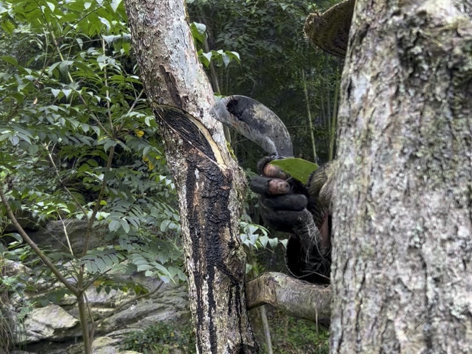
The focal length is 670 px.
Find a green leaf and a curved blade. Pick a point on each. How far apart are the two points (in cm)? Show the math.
Green leaf: pixel (296, 168), depth ≈ 90.2 cm
Curved blade: pixel (255, 123), depth ≈ 93.5 cm
Gap in the image plane ≈ 8.3 cm
Depth gap = 93.5 - 90.2 = 3.3 cm
Distance = √(gap in the image plane² + depth gap²) = √(8.3² + 3.3²) = 8.9 cm
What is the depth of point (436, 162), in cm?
65.2
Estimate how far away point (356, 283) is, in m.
0.685
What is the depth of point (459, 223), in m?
0.647
